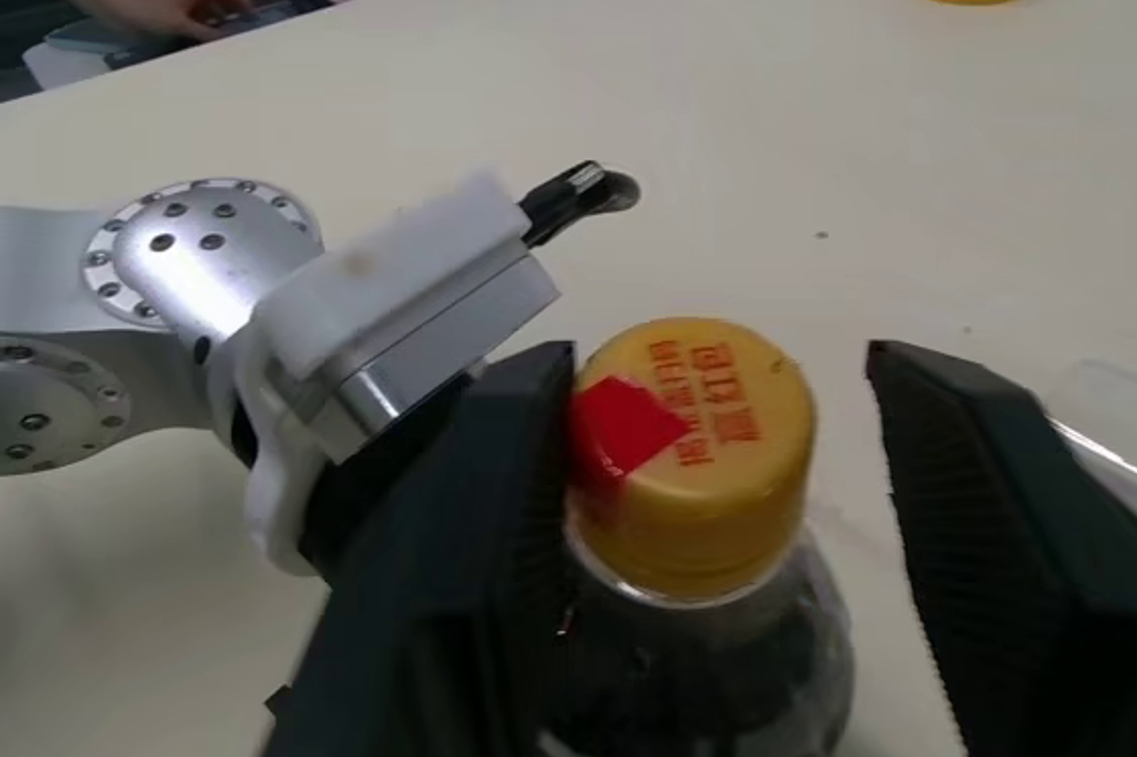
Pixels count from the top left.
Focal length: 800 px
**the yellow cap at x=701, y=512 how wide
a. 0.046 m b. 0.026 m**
b. 0.026 m

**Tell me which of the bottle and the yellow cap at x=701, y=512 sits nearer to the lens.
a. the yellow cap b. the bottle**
a. the yellow cap

